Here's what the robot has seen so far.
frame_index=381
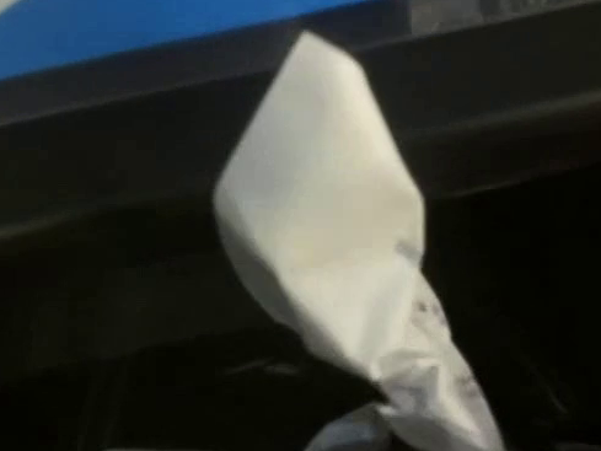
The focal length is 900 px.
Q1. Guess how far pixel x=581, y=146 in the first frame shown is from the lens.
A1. 13.2cm

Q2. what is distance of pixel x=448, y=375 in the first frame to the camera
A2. 14.0cm

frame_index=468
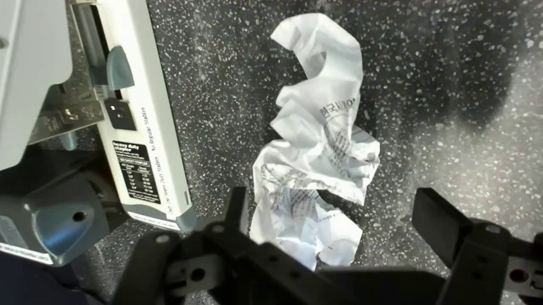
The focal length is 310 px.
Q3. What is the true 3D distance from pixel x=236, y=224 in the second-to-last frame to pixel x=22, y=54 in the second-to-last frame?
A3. 4.0cm

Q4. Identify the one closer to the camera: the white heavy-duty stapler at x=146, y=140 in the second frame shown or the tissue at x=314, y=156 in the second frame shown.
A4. The tissue

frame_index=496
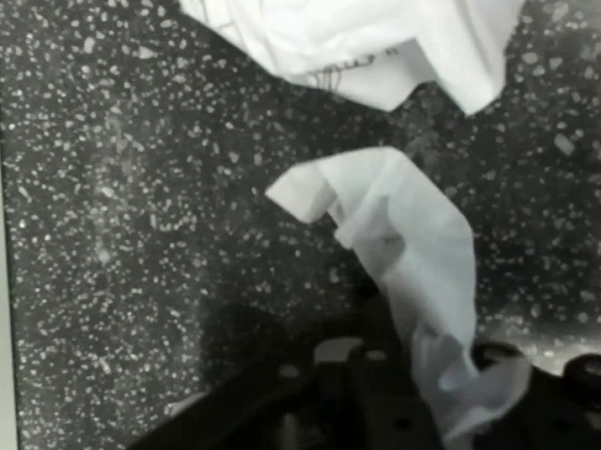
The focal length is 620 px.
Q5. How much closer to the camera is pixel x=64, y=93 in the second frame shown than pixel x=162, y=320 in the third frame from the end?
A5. 30.8cm

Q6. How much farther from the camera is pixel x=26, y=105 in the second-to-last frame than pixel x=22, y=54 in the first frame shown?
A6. 6.1cm

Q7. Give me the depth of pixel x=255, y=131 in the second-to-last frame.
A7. 25.0cm

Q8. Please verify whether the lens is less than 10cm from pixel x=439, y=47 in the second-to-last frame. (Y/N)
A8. N

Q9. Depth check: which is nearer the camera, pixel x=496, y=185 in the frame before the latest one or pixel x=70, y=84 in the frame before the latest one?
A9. Pixel x=496, y=185 in the frame before the latest one

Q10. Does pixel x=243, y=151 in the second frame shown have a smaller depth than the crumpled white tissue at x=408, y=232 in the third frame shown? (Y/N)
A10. N

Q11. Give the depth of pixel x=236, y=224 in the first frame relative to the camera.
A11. 12.5cm

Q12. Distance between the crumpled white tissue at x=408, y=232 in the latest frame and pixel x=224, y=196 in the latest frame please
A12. 6.4cm

